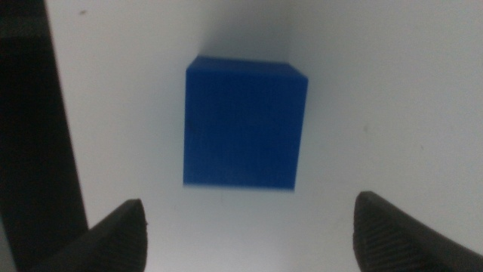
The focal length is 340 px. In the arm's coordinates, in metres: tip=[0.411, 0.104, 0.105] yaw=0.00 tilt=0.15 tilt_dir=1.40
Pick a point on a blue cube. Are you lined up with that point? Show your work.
Blue cube: pixel (245, 94)
Spot straight below the gripper: (251, 188)
Offset right in the image ≈ -0.001 m
Offset up in the image ≈ 0.041 m
Image right, in the arm's axes = (cos(yaw), sin(yaw)) = (cos(0.00), sin(0.00)) = (1.000, 0.000)
Image up, in the arm's axes = (-sin(yaw), cos(yaw)) = (0.000, 1.000)
Move = offset right × image right + offset up × image up = -0.001 × (1.000, 0.000) + 0.041 × (0.000, 1.000) = (-0.001, 0.041) m
Target = tip + move = (0.411, 0.104) + (-0.001, 0.041) = (0.410, 0.145) m
Distance to move = √((-0.001)² + 0.041²) = 0.041 m
Lined up (within 0.02 m)? 0.041 ≥ 0.02, so no
